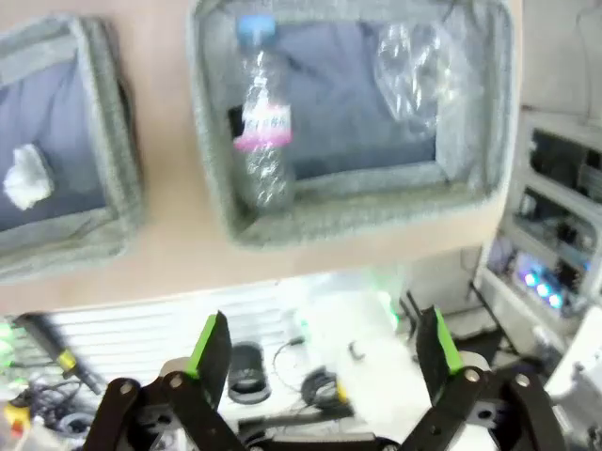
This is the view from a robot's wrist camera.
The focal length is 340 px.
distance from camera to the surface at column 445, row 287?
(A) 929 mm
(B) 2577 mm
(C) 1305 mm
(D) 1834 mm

(D) 1834 mm

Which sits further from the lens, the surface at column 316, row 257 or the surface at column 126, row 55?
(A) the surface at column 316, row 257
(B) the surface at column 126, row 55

(A) the surface at column 316, row 257

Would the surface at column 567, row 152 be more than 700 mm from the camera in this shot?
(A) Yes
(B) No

(A) Yes

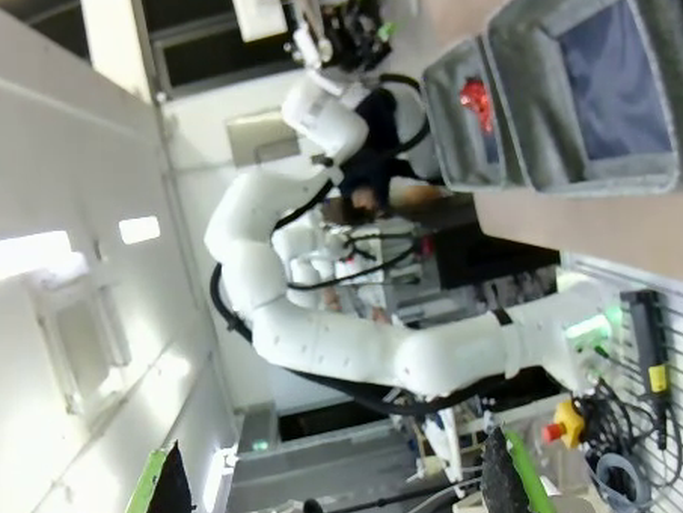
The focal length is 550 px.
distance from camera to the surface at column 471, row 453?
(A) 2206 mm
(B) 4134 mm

(A) 2206 mm

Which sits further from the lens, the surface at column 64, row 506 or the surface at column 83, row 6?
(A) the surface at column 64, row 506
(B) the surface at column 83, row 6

(B) the surface at column 83, row 6

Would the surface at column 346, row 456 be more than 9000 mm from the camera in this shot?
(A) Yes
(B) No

(B) No

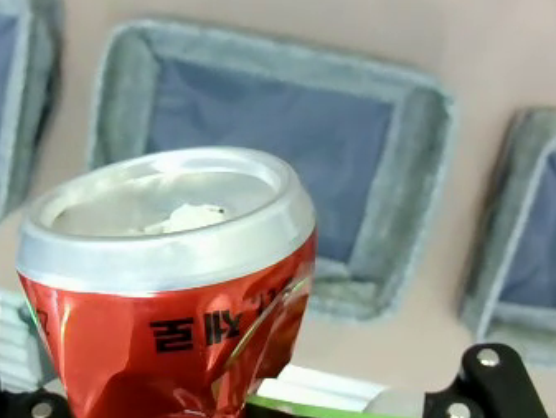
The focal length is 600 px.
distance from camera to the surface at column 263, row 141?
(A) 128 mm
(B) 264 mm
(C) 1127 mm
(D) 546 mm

(D) 546 mm

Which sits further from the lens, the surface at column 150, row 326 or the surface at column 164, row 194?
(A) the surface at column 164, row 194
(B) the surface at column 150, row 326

(A) the surface at column 164, row 194

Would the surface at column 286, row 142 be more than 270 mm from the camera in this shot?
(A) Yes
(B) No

(A) Yes

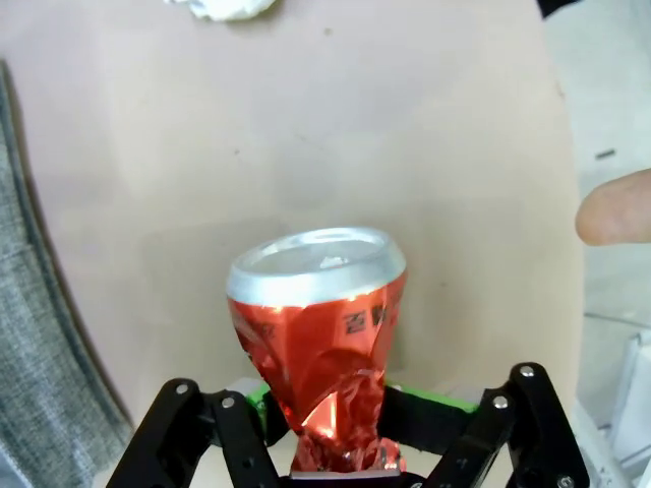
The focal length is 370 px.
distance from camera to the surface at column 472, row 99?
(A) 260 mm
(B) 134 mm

(B) 134 mm

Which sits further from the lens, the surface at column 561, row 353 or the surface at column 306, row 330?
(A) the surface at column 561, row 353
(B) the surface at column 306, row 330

(A) the surface at column 561, row 353

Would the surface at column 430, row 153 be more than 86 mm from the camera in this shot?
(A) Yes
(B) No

(A) Yes

